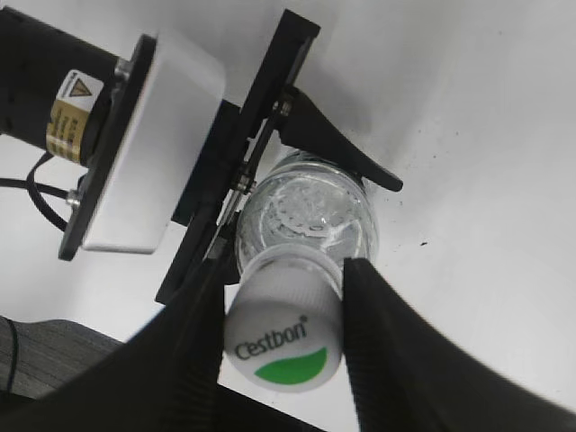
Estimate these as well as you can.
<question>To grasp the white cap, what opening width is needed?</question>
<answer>Roughly 1.1 inches.</answer>
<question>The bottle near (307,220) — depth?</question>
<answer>6.7 inches, roughly.</answer>
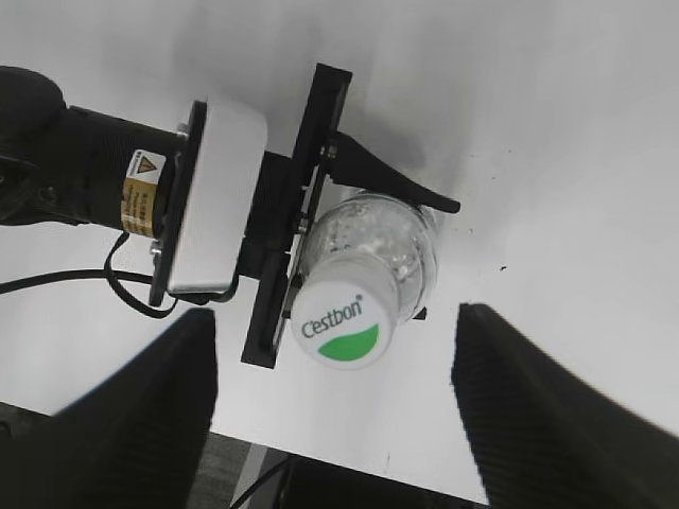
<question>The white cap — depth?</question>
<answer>5.9 inches, roughly.</answer>
